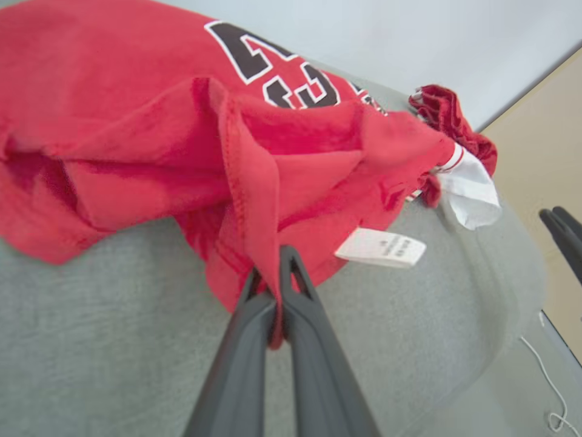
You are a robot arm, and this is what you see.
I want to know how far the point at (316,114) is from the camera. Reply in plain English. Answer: From the viewpoint of this photo, the point at (316,114) is 18.9 cm away.
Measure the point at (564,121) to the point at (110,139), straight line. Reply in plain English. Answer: Between the point at (564,121) and the point at (110,139), the distance is 150.2 cm.
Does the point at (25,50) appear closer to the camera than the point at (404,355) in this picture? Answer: Yes.
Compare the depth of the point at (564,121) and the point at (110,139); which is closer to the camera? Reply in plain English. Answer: For the point at (564,121) versus the point at (110,139), closer to the camera is the point at (110,139).
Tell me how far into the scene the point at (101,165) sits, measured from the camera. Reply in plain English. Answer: The distance from the camera to the point at (101,165) comes out to 13.2 cm.
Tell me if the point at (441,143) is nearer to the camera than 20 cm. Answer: No.
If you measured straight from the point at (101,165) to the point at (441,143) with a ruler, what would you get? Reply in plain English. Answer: The direct distance between the point at (101,165) and the point at (441,143) works out to 26.1 cm.
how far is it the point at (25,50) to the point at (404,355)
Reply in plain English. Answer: The actual distance between the point at (25,50) and the point at (404,355) is close to 28.7 cm.
